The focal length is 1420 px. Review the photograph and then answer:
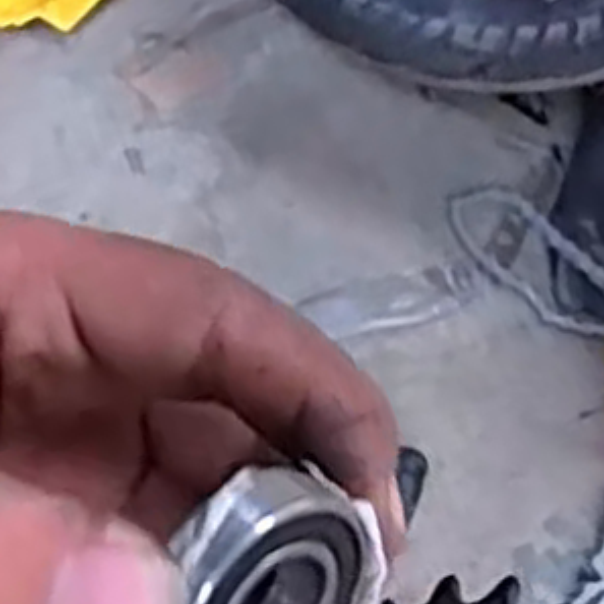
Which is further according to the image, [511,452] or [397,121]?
[397,121]

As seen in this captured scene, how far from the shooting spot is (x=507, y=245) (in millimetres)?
929

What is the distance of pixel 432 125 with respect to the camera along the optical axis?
971mm

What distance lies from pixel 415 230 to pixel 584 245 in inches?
4.26

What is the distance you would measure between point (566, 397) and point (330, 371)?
691 millimetres

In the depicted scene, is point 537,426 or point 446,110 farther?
point 446,110

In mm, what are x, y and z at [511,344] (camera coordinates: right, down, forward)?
(130, 27, 897)

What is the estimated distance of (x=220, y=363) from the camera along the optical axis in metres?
0.216

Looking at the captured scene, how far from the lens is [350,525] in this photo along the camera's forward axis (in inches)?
7.76

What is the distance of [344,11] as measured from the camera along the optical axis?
33.62 inches

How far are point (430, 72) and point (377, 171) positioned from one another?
0.404ft

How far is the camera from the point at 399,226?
36.99 inches

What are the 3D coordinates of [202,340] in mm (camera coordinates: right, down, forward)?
(-15, 6, 217)

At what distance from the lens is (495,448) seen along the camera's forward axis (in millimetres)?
864

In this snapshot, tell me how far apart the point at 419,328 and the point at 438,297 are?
24mm

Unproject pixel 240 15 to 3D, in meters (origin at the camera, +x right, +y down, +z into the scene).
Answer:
(-0.043, -0.200, 0.995)

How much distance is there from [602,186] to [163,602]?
78.8cm

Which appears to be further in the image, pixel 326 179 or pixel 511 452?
pixel 326 179

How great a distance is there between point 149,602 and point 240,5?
0.854 m

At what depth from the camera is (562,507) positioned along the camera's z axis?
0.845 m

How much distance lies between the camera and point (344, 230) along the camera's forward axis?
0.931 meters
